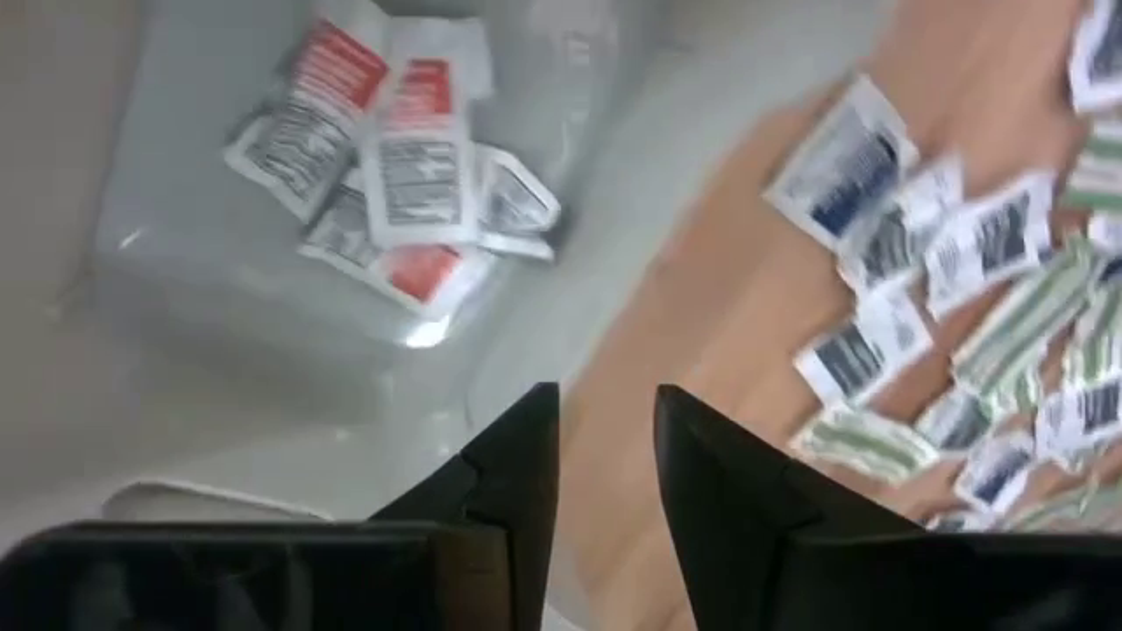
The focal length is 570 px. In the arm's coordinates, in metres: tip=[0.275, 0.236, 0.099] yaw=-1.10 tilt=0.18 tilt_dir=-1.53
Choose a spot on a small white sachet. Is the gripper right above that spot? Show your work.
Small white sachet: at (847, 167)
Going straight down, the gripper lands at: (549, 263)
Error right in the image ≈ 0.108 m
Error up in the image ≈ 0.029 m
Image right, in the arm's axes = (cos(yaw), sin(yaw)) = (cos(-1.10), sin(-1.10)) = (0.454, -0.891)
Image up, in the arm's axes = (-sin(yaw), cos(yaw)) = (0.891, 0.454)
Move = error right × image right + error up × image up = 0.108 × (0.454, -0.891) + 0.029 × (0.891, 0.454) = (0.075, -0.083) m
Goal = tip + move = (0.275, 0.236) + (0.075, -0.083) = (0.350, 0.153) m
Distance to move = √(0.075² + (-0.083)²) = 0.112 m
Lined up (within 0.02 m)? 0.112 ≥ 0.02, so no
